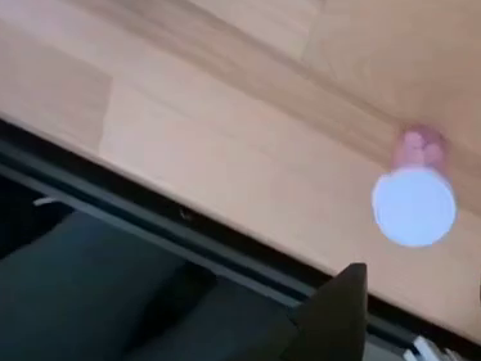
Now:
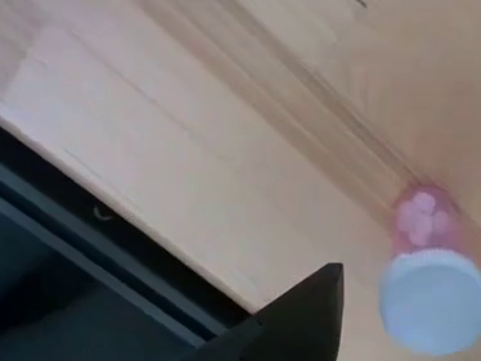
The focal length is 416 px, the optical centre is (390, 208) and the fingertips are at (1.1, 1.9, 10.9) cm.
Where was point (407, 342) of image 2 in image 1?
[402, 239]
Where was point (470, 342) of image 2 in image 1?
[445, 232]
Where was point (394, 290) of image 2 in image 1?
[381, 203]
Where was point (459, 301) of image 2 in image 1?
[430, 200]
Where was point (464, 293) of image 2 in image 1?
[432, 193]
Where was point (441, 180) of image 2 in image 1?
[427, 121]
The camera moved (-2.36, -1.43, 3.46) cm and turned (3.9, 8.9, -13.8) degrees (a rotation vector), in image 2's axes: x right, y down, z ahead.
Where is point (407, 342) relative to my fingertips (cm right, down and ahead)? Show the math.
Match in image 1: (402, 239)
Lens distortion: small
Corrected for the turn = (402, 239) rotated by (-3.9, -8.9, 13.8) degrees = (326, 262)
Parallax in x = 326 - 407 = -81 px
Pixels from centre = 326 - 390 = -64 px
Depth = (focal length * move right - pixels from centre * move ahead) / parallax = (416 * (-2.36) - (-64) * 3.46) / (-81) = (-981.76 - (-221.44)) / (-81) = -760.32 / (-81) = 9.4 cm
Right of the camera = (x - centre x) * depth / focal length = (407 - 390) * 9.4 / 416 = 0.4 cm
Down from the camera = (y - centre y) * depth / focal length = (342 - 208) * 9.4 / 416 = 3.0 cm
Offset = (right, down, depth) - fingertips = (0.4, 3.0, 9.4) - (1.1, 1.9, 10.9) = (-0.7, 1.1, -1.5) cm
If I closed now, would that point be between the fingertips? yes
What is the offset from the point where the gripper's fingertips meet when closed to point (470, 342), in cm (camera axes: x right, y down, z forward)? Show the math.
Match in image 1: (445, 232)
Lens distortion: small
Corrected for the turn = (445, 232) rotated by (-3.9, -8.9, 13.8) degrees = (370, 265)
Parallax in x = 370 - 470 = -100 px
Pixels from centre = 370 - 390 = -20 px
Depth = (focal length * move right - pixels from centre * move ahead) / parallax = (416 * (-2.36) - (-20) * 3.46) / (-100) = (-981.76 - (-69.2)) / (-100) = -912.56 / (-100) = 9.1 cm
Right of the camera = (x - centre x) * depth / focal length = (470 - 390) * 9.1 / 416 = 1.8 cm
Down from the camera = (y - centre y) * depth / focal length = (342 - 208) * 9.1 / 416 = 2.9 cm
Offset = (right, down, depth) - fingertips = (1.8, 2.9, 9.1) - (1.1, 1.9, 10.9) = (0.7, 1.0, -1.8) cm
If I closed now, would that point be between the fingertips? yes
